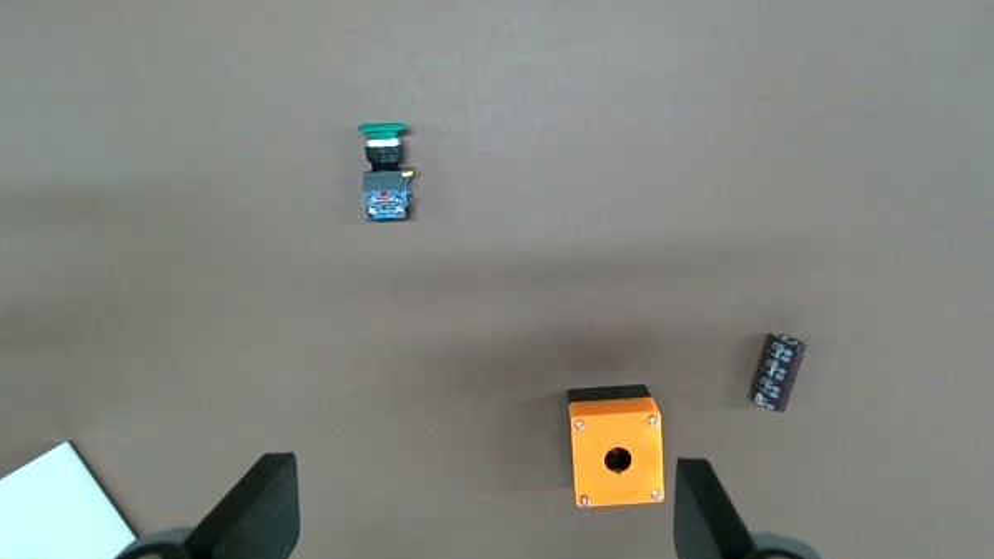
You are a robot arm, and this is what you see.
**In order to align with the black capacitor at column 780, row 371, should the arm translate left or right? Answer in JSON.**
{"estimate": "right"}

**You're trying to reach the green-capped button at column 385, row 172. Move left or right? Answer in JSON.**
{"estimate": "left"}

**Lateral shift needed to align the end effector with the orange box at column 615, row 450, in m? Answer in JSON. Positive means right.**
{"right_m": 0.080}

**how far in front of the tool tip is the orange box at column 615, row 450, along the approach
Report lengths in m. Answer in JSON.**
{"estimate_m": 0.351}

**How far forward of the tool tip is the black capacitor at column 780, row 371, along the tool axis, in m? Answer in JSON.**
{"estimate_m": 0.375}

